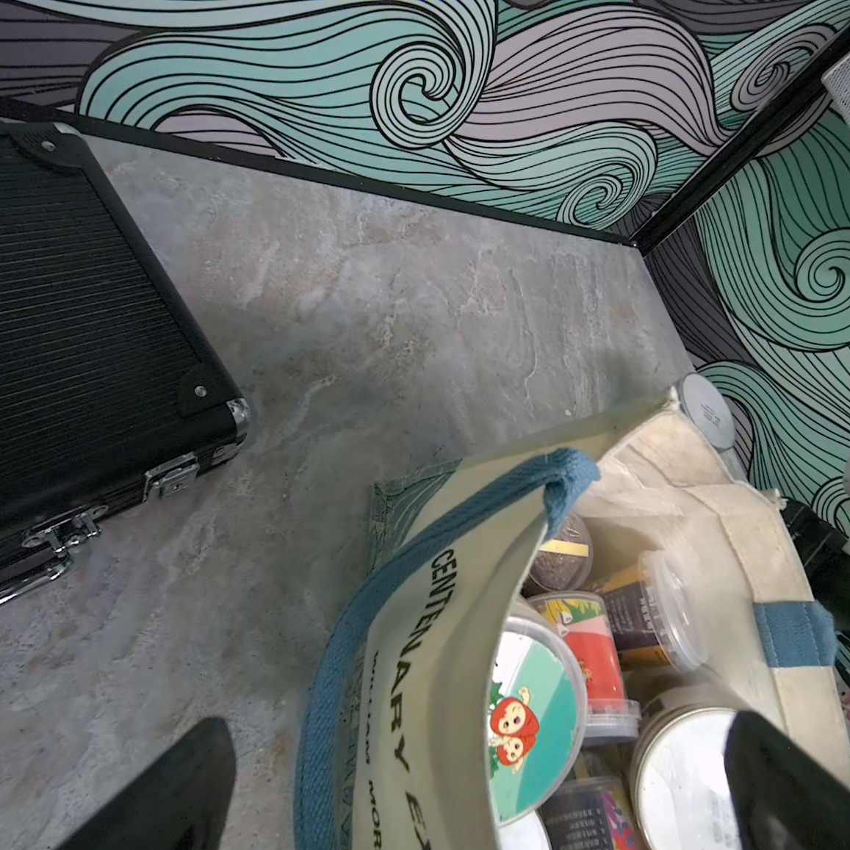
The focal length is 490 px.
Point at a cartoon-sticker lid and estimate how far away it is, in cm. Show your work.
Position in the image: (534, 681)
Edges: (533, 809), (540, 615)
Size in the image = sqrt((540 - 533)^2 + (809 - 615)^2) = 194 px
True size ≈ 7.9 cm
Depth = focal length * true size / size in the image = 490 * 7.9 / 194 = 20.0 cm
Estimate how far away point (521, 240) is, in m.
0.625
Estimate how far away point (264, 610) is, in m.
0.314
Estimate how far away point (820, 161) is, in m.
0.645
